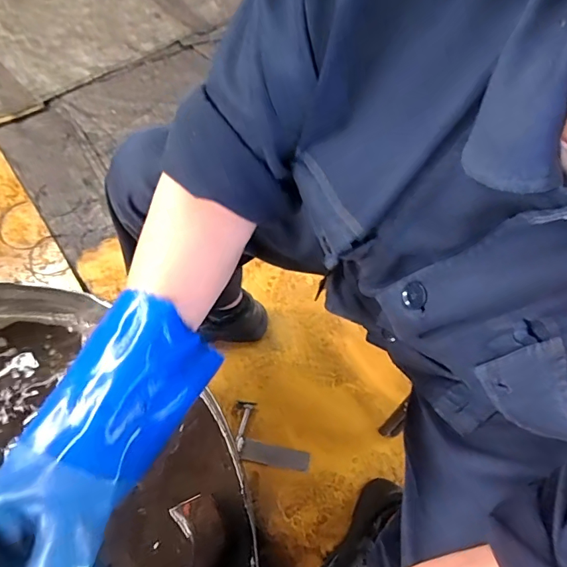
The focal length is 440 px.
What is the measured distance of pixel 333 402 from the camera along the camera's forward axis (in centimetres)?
83.6

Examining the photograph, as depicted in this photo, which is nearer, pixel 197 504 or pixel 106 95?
pixel 197 504

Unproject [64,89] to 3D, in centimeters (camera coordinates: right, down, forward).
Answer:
(-56.5, -50.0, 115.0)

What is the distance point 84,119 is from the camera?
1105 mm

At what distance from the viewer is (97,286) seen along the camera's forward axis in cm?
90.0

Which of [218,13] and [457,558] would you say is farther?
[218,13]

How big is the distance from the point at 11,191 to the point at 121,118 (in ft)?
1.03

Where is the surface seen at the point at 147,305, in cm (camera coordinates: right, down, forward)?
(-9.5, 1.5, 30.6)

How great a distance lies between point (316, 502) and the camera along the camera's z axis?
749 mm

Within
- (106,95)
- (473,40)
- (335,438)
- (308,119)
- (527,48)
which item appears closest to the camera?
(527,48)

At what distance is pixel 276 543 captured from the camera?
0.72 m

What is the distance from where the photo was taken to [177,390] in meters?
0.32

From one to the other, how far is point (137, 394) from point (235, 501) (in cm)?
22.3

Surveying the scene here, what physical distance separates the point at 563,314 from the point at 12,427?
0.53m

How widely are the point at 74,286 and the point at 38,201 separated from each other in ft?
0.82

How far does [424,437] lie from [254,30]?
39.8 centimetres

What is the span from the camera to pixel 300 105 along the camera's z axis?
10.74 inches

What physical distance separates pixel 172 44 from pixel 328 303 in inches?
41.85

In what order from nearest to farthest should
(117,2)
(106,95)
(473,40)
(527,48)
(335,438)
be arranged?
1. (527,48)
2. (473,40)
3. (335,438)
4. (106,95)
5. (117,2)

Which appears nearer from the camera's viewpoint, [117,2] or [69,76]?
[69,76]

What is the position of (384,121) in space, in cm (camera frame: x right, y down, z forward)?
(6.0, -9.7, 26.2)

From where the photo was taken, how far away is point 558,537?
0.26 m

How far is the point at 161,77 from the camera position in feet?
3.87
